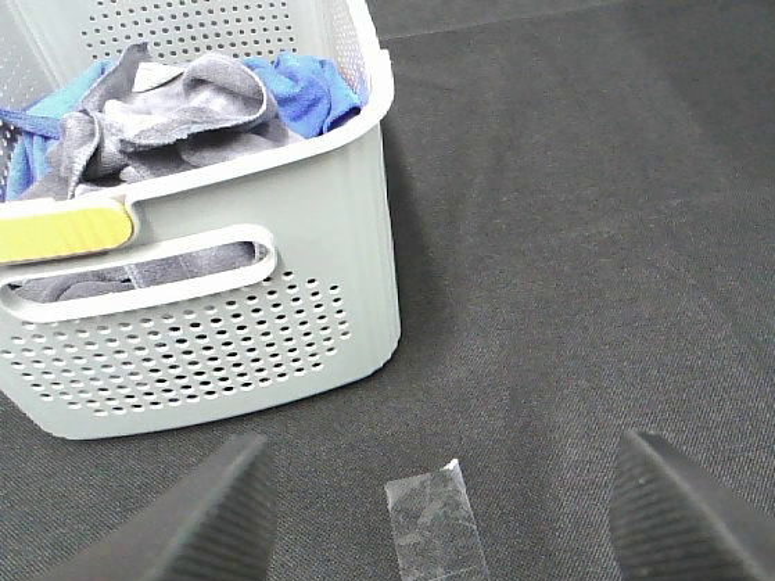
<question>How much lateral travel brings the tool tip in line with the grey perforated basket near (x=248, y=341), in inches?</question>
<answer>Left by 3.9 in.</answer>
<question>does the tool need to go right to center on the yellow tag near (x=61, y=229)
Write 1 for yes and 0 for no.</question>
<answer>0</answer>
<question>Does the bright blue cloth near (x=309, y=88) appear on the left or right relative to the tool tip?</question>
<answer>Left.</answer>
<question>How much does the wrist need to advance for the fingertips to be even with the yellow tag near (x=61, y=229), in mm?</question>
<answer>173 mm.</answer>
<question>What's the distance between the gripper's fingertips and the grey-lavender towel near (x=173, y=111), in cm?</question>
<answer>39.1 cm.</answer>
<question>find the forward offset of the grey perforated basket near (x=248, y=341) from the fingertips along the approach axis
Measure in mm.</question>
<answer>235 mm.</answer>
